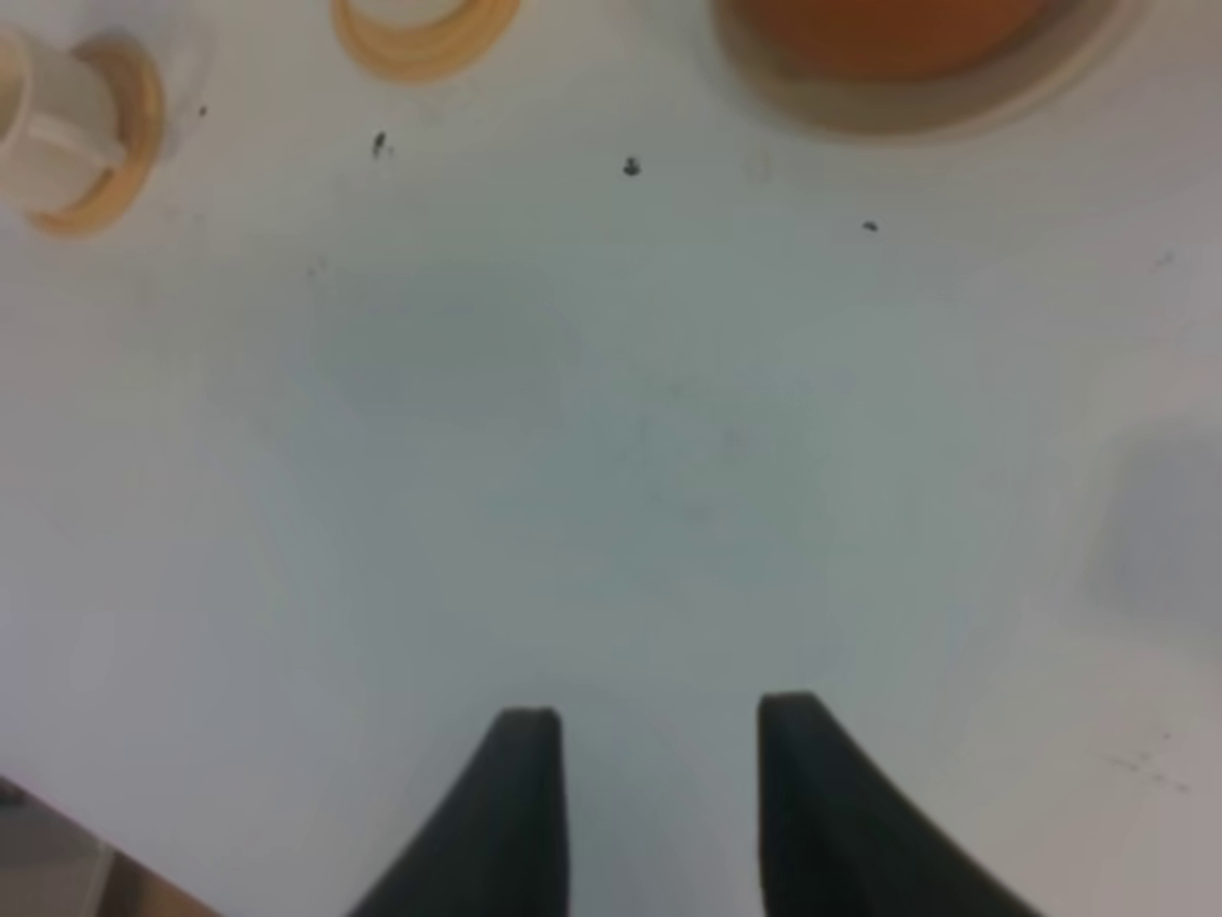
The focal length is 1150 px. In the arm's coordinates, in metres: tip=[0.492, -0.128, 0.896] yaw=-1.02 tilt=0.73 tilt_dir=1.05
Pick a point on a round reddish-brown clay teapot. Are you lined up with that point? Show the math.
Round reddish-brown clay teapot: at (846, 39)
Spot straight below the gripper: (903, 746)
Offset right in the image ≈ -0.002 m
Offset up in the image ≈ 0.175 m
Image right, in the arm's axes = (cos(yaw), sin(yaw)) = (cos(-1.02), sin(-1.02)) = (0.523, -0.852)
Image up, in the arm's axes = (-sin(yaw), cos(yaw)) = (0.852, 0.523)
Move = offset right * image right + offset up * image up = -0.002 * (0.523, -0.852) + 0.175 * (0.852, 0.523) = (0.148, 0.093) m
Goal = tip + move = (0.492, -0.128) + (0.148, 0.093) = (0.640, -0.035) m
Distance to move = sqrt(0.148^2 + 0.093^2) = 0.175 m
Lined up (within 0.02 m)? 0.175 >= 0.02, so no
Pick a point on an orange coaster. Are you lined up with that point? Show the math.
Orange coaster: at (426, 52)
Spot straight below the gripper: (903, 746)
Offset right in the image ≈ -0.137 m
Offset up in the image ≈ 0.214 m
Image right, in the arm's axes = (cos(yaw), sin(yaw)) = (cos(-1.02), sin(-1.02)) = (0.523, -0.852)
Image up, in the arm's axes = (-sin(yaw), cos(yaw)) = (0.852, 0.523)
Move = offset right * image right + offset up * image up = -0.137 * (0.523, -0.852) + 0.214 * (0.852, 0.523) = (0.111, 0.229) m
Goal = tip + move = (0.492, -0.128) + (0.111, 0.229) = (0.603, 0.101) m
Distance to move = sqrt(0.111^2 + 0.229^2) = 0.254 m
Lined up (within 0.02 m)? 0.254 >= 0.02, so no
